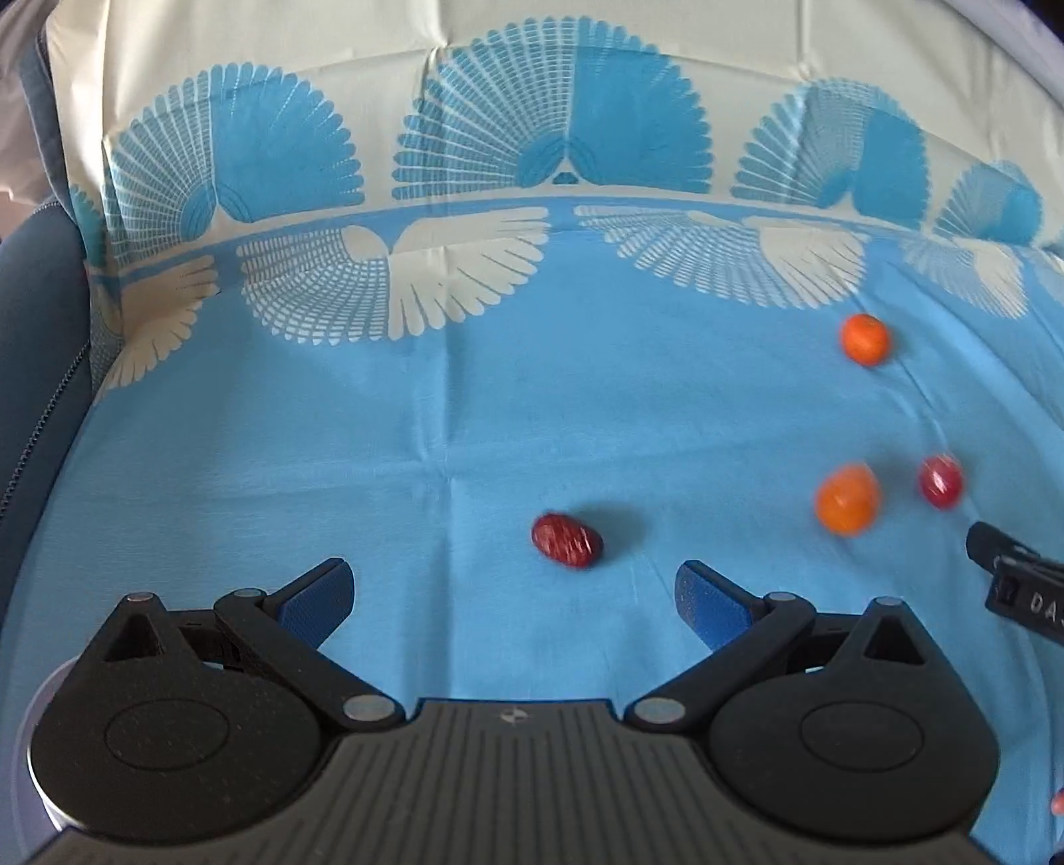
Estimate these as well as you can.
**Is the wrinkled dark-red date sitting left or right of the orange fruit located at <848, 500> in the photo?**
Left

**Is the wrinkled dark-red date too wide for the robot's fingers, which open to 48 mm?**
Nope

